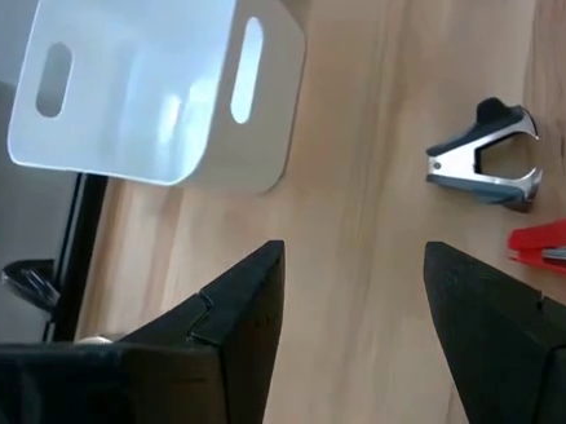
1. Is the black-and-silver staple remover less than 0.2 meters from where the fingers end?
Yes.
2. What lateral and vertical jog brings the TCP onto the line toward the white bin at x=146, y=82?
0.156 meters left; 0.025 meters up.
3. how far forward must the claw go to be level with the white bin
0.270 meters.
4. In a straight line, how far is the small red stapler from the fingertips?
0.122 meters.
